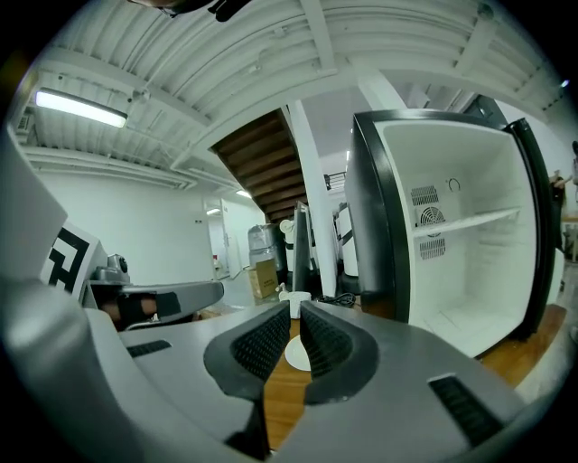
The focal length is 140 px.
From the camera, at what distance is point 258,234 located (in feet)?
10.348

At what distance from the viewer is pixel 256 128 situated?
2263 millimetres

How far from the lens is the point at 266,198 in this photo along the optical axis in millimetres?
3924

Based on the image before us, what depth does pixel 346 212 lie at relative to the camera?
1716mm

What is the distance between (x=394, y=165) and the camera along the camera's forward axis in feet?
0.644

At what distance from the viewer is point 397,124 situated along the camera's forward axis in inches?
6.62

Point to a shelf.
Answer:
(461,222)

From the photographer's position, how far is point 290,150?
2.700 meters

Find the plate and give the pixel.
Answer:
[295, 355]
